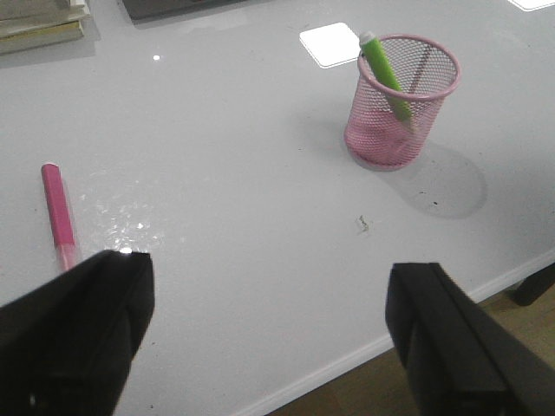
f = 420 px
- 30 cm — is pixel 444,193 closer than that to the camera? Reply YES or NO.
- NO
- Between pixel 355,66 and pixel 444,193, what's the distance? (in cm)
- I get 20.3 cm.
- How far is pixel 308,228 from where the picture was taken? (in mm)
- Close to 388 mm.
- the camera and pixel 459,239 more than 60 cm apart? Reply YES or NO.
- NO
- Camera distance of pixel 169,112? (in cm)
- Pixel 169,112 sits about 46.9 cm away.
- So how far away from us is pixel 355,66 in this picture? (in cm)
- That's 52.7 cm.
